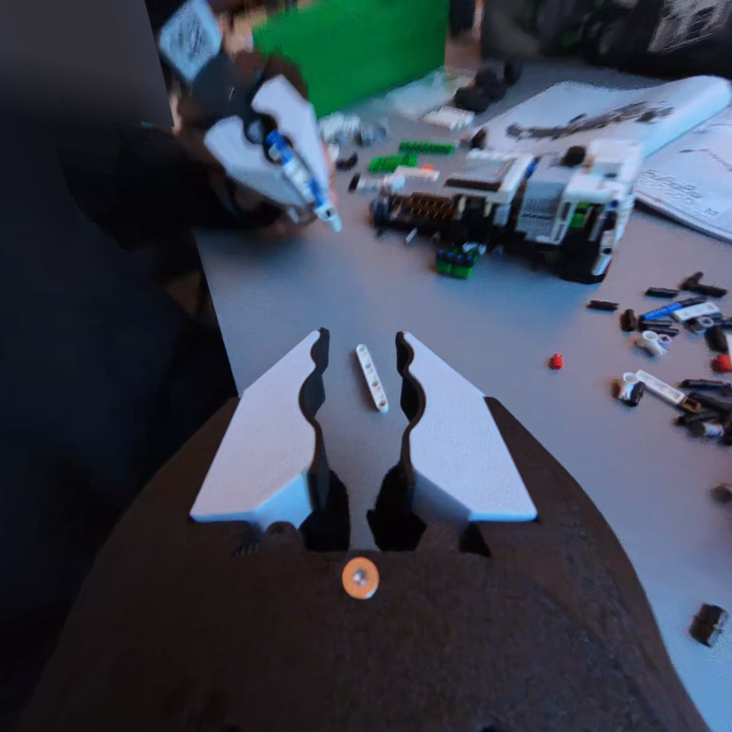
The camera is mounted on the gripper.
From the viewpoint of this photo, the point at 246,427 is 8 cm away.
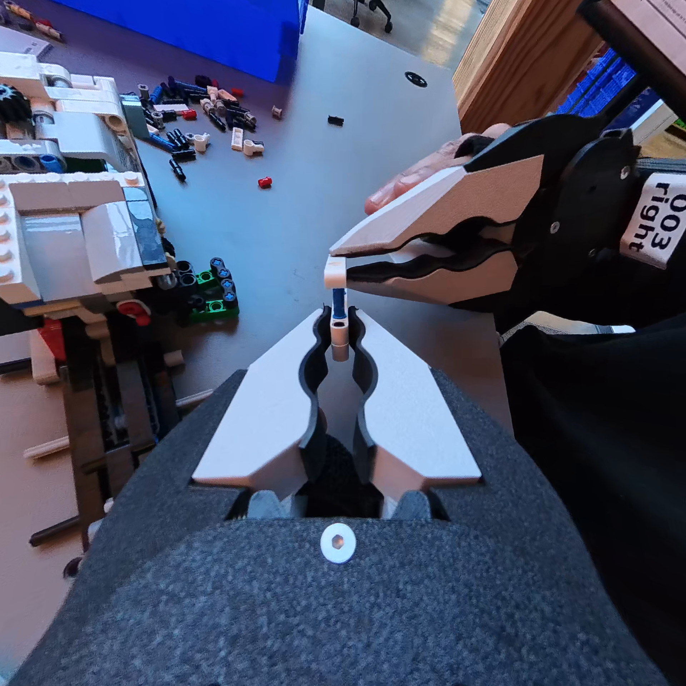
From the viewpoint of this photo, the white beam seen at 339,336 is 12 cm away.
